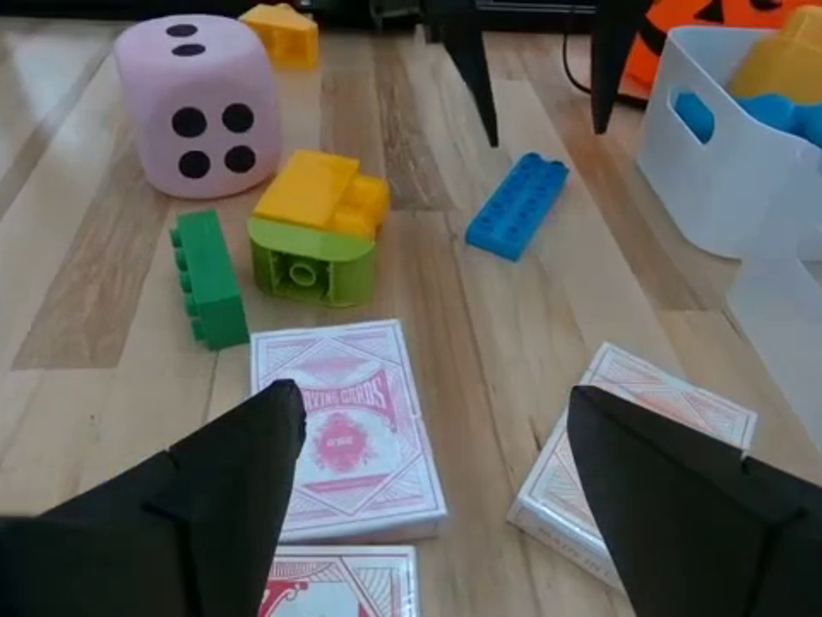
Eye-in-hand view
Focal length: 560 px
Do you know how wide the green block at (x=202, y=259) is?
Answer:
25 millimeters
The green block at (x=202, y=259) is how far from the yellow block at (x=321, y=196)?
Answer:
71 millimeters
